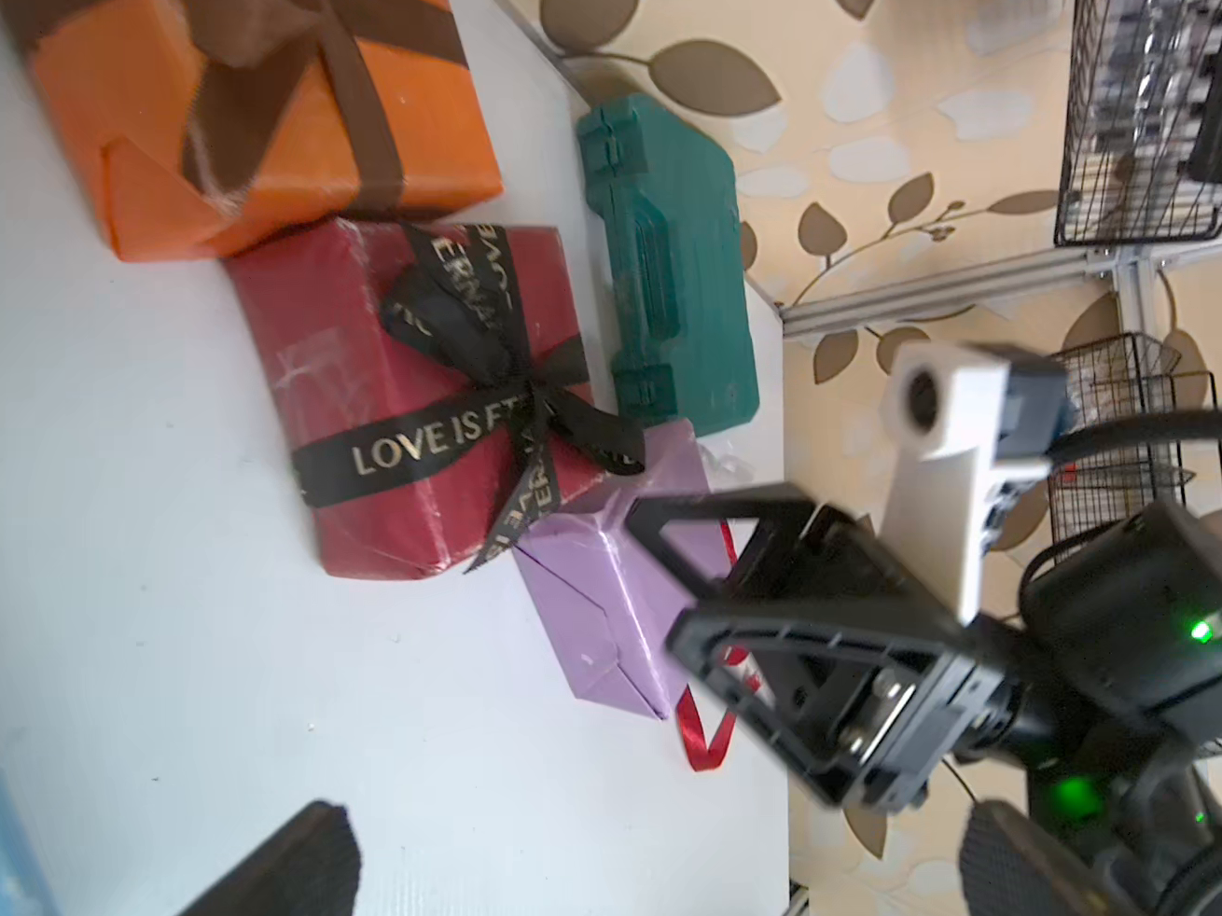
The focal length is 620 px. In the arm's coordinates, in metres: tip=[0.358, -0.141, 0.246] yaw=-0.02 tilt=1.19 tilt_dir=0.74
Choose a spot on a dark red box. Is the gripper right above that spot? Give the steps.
Dark red box: pixel (348, 377)
Going straight down, the gripper lands at: (46, 731)
Gap right in the picture ~ 0.049 m
Gap up in the picture ~ 0.119 m
Picture right, in the arm's axes = (cos(yaw), sin(yaw)) = (cos(-0.02), sin(-0.02)) = (1.000, -0.020)
Picture up, in the arm's axes = (-sin(yaw), cos(yaw)) = (0.020, 1.000)
Move = gap right * picture right + gap up * picture up = 0.049 * (1.000, -0.020) + 0.119 * (0.020, 1.000) = (0.051, 0.118) m
Target = tip + move = (0.358, -0.141) + (0.051, 0.118) = (0.409, -0.023) m
Length of the move = sqrt(0.051**2 + 0.118**2) = 0.129 m
Lined up (within 0.02 m)? 0.129 >= 0.02, so no
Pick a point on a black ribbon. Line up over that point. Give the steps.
Black ribbon: pixel (453, 311)
Going straight down, the gripper lands at: (46, 731)
Gap right in the picture ~ 0.062 m
Gap up in the picture ~ 0.141 m
Picture right, in the arm's axes = (cos(yaw), sin(yaw)) = (cos(-0.02), sin(-0.02)) = (1.000, -0.020)
Picture up, in the arm's axes = (-sin(yaw), cos(yaw)) = (0.020, 1.000)
Move = gap right * picture right + gap up * picture up = 0.062 * (1.000, -0.020) + 0.141 * (0.020, 1.000) = (0.065, 0.140) m
Target = tip + move = (0.358, -0.141) + (0.065, 0.140) = (0.423, -0.001) m
Length of the move = sqrt(0.065**2 + 0.140**2) = 0.154 m
Lined up to begin with (within 0.02 m)? 0.154 >= 0.02, so no
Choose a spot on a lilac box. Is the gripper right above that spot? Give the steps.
Lilac box: pixel (609, 599)
Going straight down, the gripper lands at: (46, 731)
Gap right in the picture ~ 0.218 m
Gap up in the picture ~ 0.046 m
Picture right, in the arm's axes = (cos(yaw), sin(yaw)) = (cos(-0.02), sin(-0.02)) = (1.000, -0.020)
Picture up, in the arm's axes = (-sin(yaw), cos(yaw)) = (0.020, 1.000)
Move = gap right * picture right + gap up * picture up = 0.218 * (1.000, -0.020) + 0.046 * (0.020, 1.000) = (0.219, 0.042) m
Target = tip + move = (0.358, -0.141) + (0.219, 0.042) = (0.577, -0.099) m
Length of the move = sqrt(0.219**2 + 0.042**2) = 0.223 m
Lined up (within 0.02 m)? 0.223 >= 0.02, so no
